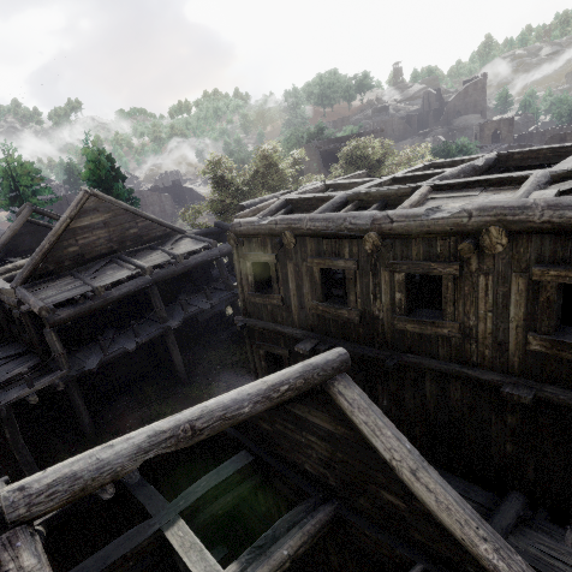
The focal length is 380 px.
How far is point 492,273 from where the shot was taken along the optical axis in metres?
6.69

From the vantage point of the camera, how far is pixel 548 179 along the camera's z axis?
7544 millimetres

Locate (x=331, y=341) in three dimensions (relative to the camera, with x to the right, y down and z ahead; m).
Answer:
(1.07, 1.40, 9.49)

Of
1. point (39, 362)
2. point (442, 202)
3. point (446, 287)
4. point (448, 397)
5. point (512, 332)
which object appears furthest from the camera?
point (39, 362)

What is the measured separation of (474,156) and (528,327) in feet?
26.1

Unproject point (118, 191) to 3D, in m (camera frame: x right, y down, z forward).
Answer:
(-14.69, -8.14, 33.03)

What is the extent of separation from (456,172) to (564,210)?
501 centimetres

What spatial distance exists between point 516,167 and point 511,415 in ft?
28.5

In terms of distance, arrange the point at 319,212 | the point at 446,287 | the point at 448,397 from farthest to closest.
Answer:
1. the point at 319,212
2. the point at 448,397
3. the point at 446,287

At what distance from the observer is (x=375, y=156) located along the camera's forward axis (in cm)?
2638

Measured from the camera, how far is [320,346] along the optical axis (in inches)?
372

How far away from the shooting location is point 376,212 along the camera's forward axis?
7.98m

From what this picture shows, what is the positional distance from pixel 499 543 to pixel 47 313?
47.4 ft

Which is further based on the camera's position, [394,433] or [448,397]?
[448,397]

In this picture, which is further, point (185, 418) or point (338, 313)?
point (338, 313)

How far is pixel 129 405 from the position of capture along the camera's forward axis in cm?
1630

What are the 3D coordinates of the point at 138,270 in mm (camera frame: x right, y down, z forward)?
(-6385, -618, 16153)

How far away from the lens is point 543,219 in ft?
19.6

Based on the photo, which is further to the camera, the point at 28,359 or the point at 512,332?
the point at 28,359

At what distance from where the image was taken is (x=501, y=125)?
82946mm

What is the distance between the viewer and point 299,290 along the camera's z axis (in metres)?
9.86

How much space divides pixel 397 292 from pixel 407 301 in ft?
0.87

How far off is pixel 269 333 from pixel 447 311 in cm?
519
